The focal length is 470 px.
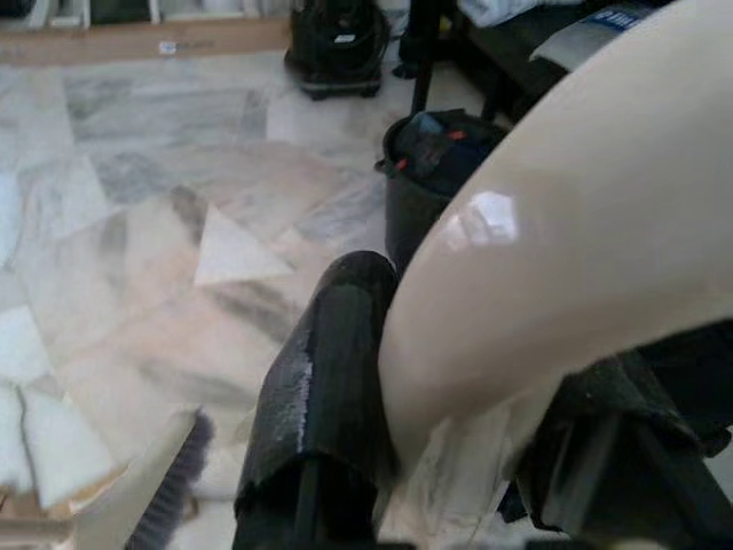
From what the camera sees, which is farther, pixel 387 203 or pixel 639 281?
pixel 387 203

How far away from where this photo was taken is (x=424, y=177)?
2.839 feet

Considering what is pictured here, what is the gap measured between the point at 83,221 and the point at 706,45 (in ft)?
4.13

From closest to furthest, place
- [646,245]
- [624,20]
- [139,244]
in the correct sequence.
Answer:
[646,245] → [624,20] → [139,244]

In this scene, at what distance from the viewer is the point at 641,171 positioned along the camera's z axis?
0.06 metres

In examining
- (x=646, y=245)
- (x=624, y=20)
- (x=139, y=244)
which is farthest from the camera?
(x=139, y=244)

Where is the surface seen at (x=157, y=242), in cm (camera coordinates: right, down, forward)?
(-48.2, -5.7, 106.6)

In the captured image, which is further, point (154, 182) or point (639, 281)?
point (154, 182)

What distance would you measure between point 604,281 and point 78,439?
93.4 cm

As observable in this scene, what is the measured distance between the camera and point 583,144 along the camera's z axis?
0.206 feet

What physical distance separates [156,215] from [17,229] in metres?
0.30

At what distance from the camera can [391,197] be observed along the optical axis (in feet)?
3.07

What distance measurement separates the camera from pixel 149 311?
946 millimetres

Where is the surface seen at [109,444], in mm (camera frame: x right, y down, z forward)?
(-436, 298, 781)

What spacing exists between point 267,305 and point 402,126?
1.514 feet

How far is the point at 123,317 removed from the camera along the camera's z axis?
3.060ft

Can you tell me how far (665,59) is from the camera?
0.197 feet

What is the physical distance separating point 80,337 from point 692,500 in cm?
103.1

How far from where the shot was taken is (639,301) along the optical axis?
0.07 m

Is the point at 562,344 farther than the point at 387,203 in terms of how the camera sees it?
No

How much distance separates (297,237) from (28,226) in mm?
619

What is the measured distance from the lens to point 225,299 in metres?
0.98

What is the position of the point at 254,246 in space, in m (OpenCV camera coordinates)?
(-0.261, -0.047, 1.077)
